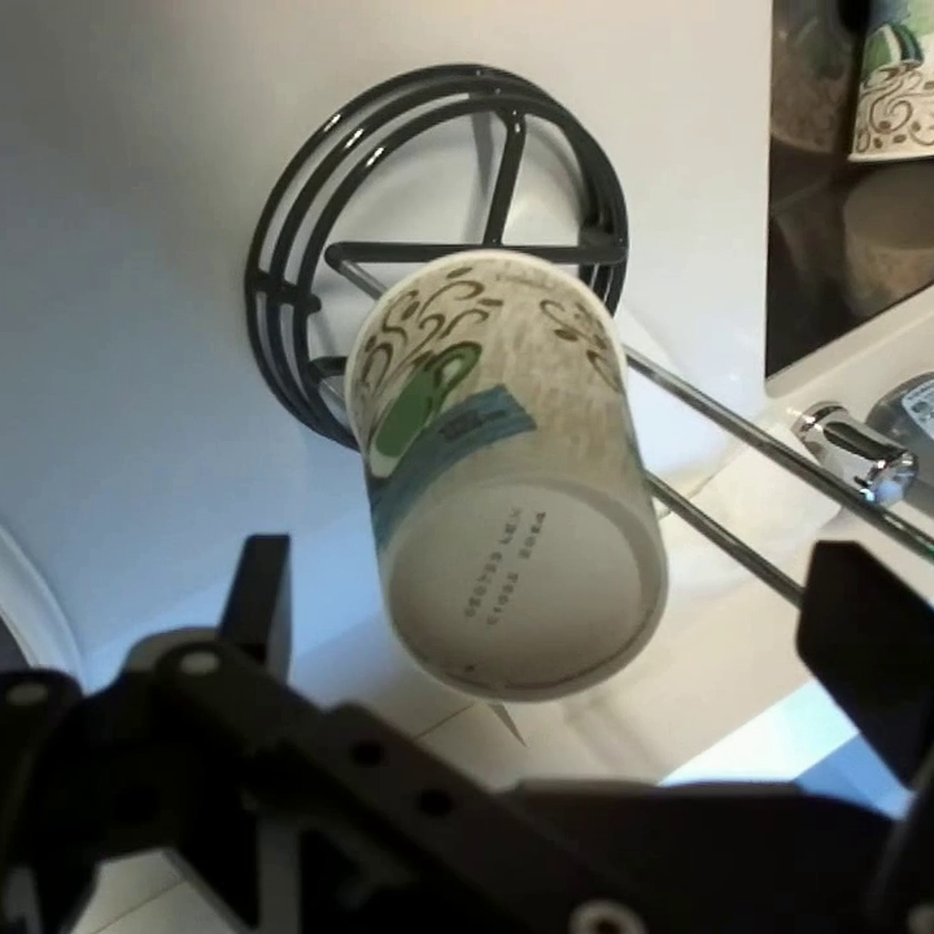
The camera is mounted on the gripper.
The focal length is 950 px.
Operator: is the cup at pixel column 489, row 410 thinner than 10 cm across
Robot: Yes
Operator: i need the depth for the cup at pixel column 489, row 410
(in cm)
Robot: 20.9 cm
